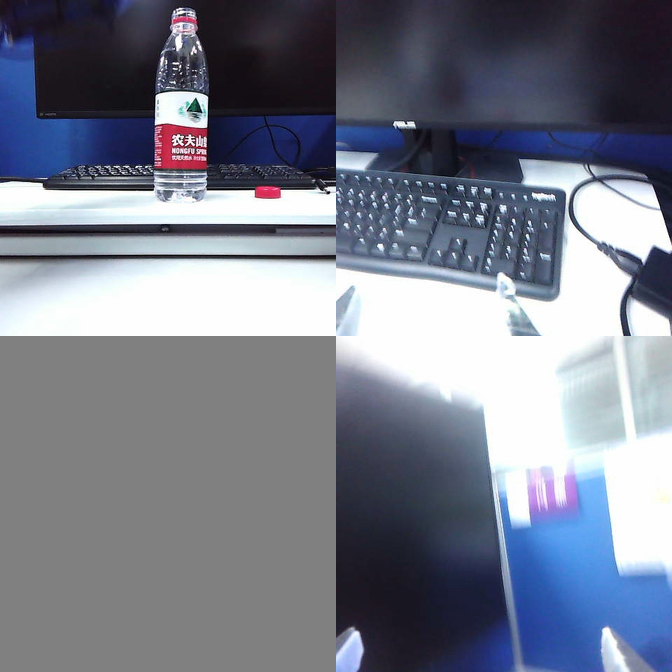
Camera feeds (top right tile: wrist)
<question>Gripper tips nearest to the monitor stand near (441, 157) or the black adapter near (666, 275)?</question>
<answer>The black adapter.</answer>
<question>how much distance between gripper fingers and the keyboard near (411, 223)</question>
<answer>Around 350 millimeters.</answer>
